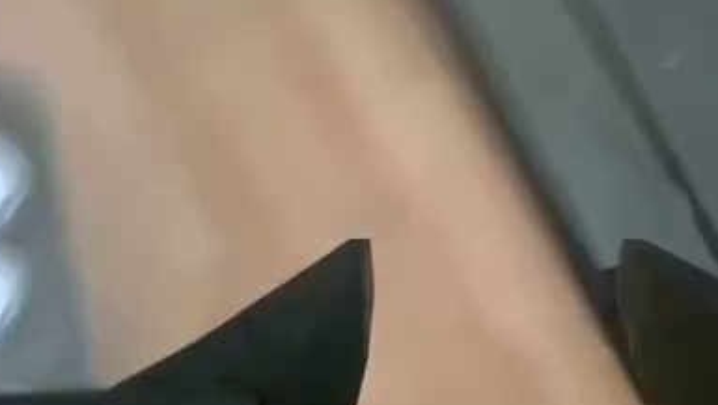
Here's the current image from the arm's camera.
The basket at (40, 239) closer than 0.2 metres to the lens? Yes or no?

no

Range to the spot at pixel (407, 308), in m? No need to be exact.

It's about 0.45 metres away.

